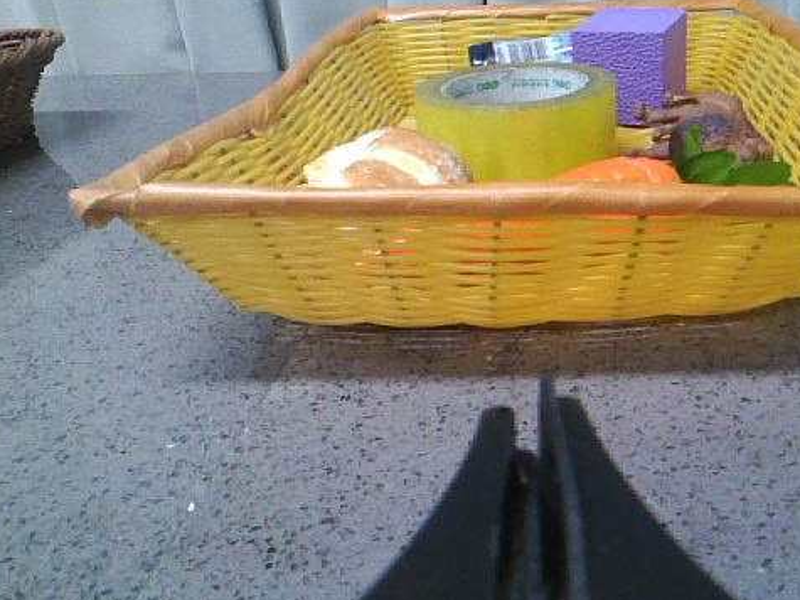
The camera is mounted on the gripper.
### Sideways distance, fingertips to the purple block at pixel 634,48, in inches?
Centering the tool tip on the purple block at pixel 634,48 calls for a sideways translation of 2.5 in to the right.

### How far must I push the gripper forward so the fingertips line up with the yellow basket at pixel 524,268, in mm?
The approach-axis offset between the TCP and the yellow basket at pixel 524,268 is 155 mm.

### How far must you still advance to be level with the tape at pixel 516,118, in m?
The remaining forward travel before the fingers are even with the tape at pixel 516,118 is 0.301 m.

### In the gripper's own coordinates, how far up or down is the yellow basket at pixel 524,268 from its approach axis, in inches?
For the arm to point straight at the yellow basket at pixel 524,268, its up/down shift in the tool frame is 1.3 in down.

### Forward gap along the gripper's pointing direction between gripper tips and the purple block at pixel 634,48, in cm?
The fingertips would draw level with the purple block at pixel 634,48 after a forward move of 41.9 cm.

